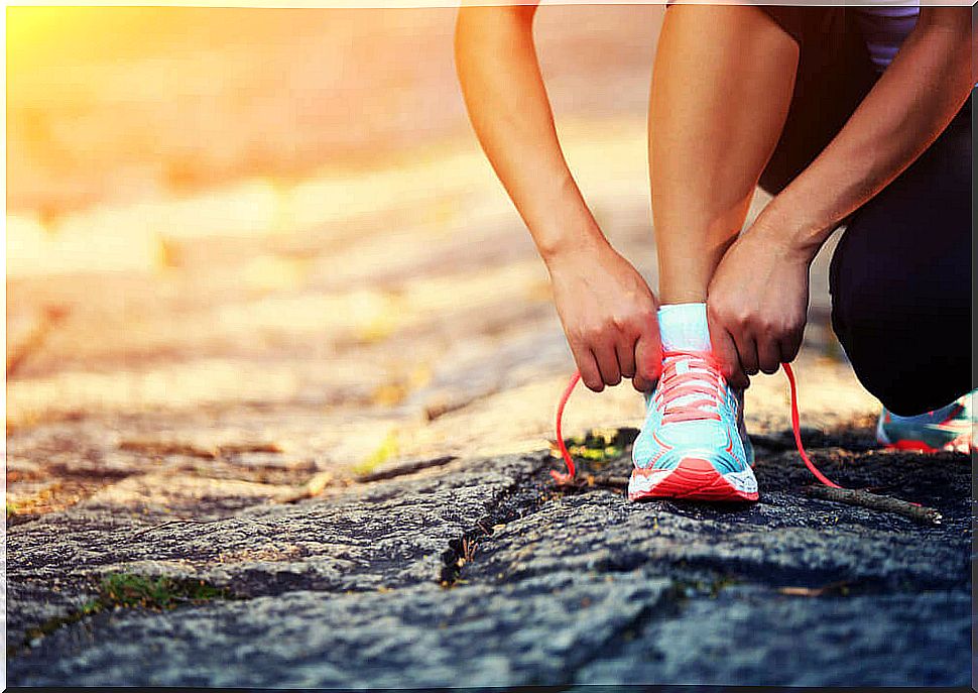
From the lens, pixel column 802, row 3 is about 1.3 m away.
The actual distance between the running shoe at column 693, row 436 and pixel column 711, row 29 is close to 0.3 m.
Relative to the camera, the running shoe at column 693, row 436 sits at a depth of 1.3 m.
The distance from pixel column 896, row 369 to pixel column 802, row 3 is 0.3 m.
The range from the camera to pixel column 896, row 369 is 1.3 m.
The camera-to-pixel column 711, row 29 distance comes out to 1.3 m.
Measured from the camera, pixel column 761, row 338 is 1.3 m away.
